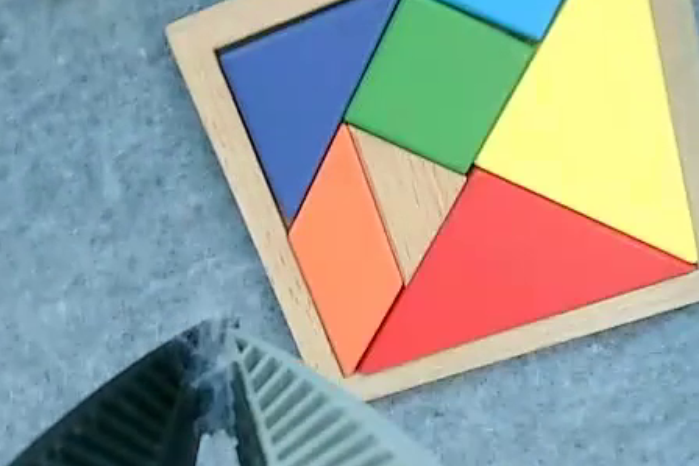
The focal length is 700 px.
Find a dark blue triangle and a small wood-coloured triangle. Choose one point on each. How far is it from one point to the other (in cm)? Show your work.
Dark blue triangle: at (301, 80), depth ~ 17.4 cm
Small wood-coloured triangle: at (411, 195), depth ~ 18.3 cm
Gap across the image ~ 4.0 cm
Depth gap = 18.3 - 17.4 = 0.9 cm
Total distance = sqrt(gap across the image**2 + depth gap**2) = sqrt(4.0**2 + 0.9**2) = 4.1 cm
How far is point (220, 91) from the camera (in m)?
0.176
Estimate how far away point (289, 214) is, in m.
0.187
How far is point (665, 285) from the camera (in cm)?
19.0
